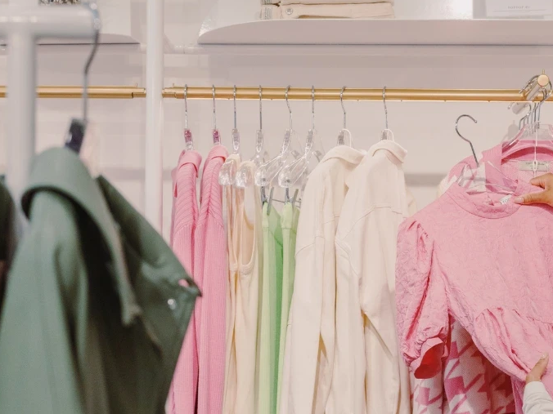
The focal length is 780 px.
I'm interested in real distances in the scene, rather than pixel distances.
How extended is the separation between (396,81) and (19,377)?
2153 millimetres

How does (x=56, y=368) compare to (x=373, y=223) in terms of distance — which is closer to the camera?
(x=56, y=368)

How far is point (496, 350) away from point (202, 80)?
150 cm

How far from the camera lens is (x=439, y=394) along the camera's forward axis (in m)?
1.83

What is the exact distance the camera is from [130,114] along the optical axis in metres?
2.76

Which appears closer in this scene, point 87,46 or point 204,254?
point 204,254

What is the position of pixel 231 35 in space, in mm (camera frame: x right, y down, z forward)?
(-135, -524, 2391)

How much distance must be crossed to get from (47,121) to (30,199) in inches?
85.7

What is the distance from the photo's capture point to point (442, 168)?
263 centimetres

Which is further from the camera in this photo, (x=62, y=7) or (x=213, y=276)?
(x=213, y=276)

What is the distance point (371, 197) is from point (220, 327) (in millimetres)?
482

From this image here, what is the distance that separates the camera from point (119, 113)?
2758 mm

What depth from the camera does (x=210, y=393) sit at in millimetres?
1850

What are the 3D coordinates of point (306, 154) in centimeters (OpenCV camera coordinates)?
(8, -14, 208)

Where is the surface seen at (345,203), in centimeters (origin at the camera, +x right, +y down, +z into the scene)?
(17, -1, 190)

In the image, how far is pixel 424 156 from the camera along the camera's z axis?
2.63 metres

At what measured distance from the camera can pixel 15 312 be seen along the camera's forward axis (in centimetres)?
67

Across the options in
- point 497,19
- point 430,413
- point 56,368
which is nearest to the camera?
point 56,368

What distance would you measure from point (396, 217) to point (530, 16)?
0.75 m

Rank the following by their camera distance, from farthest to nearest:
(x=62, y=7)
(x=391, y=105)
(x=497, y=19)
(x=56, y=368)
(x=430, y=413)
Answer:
(x=391, y=105) → (x=497, y=19) → (x=430, y=413) → (x=62, y=7) → (x=56, y=368)

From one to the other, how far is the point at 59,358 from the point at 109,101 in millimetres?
2212

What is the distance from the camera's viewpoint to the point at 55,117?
281cm

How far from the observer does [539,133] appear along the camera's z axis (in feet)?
6.28
